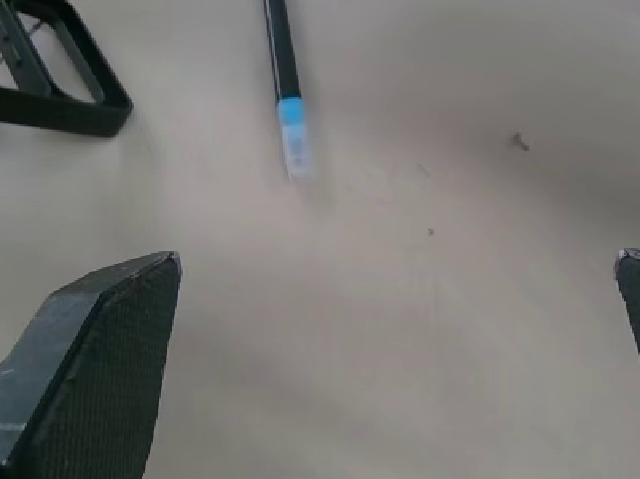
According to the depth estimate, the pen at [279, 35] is 250mm from the camera.
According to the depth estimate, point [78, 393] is 67mm from the camera.
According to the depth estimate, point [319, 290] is 201mm from the camera.
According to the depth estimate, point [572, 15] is 250mm from the camera.
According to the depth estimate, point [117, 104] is 238mm from the camera.
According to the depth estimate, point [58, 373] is 65mm from the camera.
